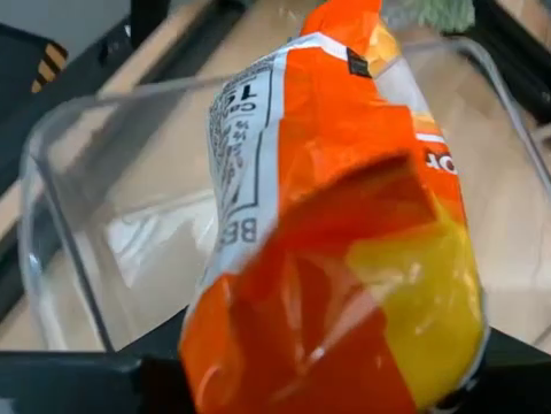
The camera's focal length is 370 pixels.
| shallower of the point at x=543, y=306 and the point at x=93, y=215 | point at x=93, y=215 |
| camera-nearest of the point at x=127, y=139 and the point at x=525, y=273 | point at x=127, y=139 |
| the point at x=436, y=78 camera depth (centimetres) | 36 |
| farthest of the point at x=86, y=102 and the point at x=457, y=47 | point at x=457, y=47 |
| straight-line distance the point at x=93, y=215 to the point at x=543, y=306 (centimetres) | 38 |
